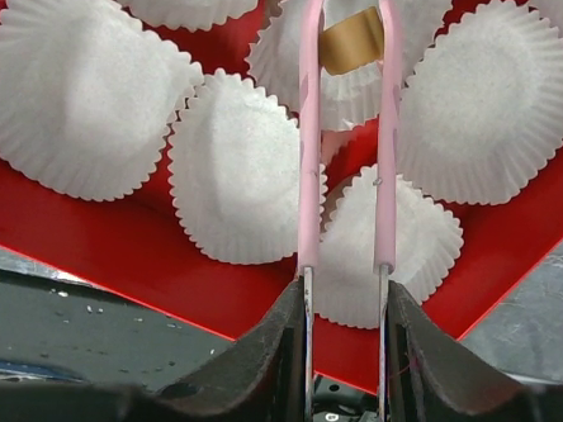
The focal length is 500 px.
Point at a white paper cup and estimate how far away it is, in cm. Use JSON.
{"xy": [490, 98], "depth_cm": 21.4}
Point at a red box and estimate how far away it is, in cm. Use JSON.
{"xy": [126, 246], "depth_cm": 19.6}
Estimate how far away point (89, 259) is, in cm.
18.0
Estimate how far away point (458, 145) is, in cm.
22.0
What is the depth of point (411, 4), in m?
0.185
